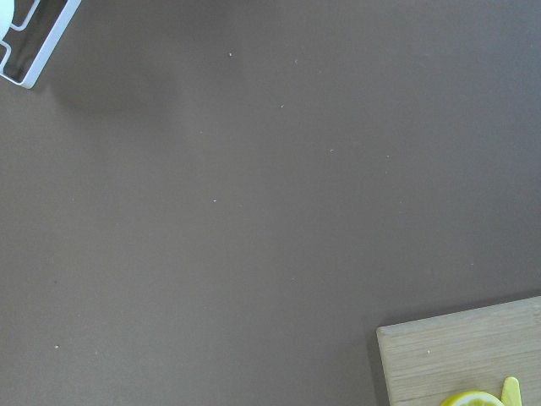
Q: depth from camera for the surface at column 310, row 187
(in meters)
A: 0.358 meters
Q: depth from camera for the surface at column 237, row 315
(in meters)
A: 0.362 meters
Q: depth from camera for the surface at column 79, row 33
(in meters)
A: 0.356 meters
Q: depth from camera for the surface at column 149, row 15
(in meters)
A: 0.355 meters
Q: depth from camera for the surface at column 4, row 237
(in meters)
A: 0.362 meters
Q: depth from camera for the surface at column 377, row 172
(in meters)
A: 0.357 meters
